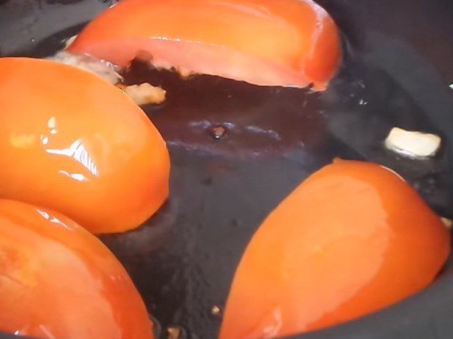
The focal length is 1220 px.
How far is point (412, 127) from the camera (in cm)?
28.7
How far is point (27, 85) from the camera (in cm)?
26.5
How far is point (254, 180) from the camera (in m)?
0.278
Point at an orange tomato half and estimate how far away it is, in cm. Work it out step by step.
Position in the image: (220, 35)
Opposite edges: (88, 26), (338, 43)
Apparent size = √((338 - 88)² + (43 - 26)²) = 251 px
Actual size ≈ 6.0 cm
Distance from the camera = focal length × actual size / apparent size = 1220 × 6.0 / 251 = 29.2 cm
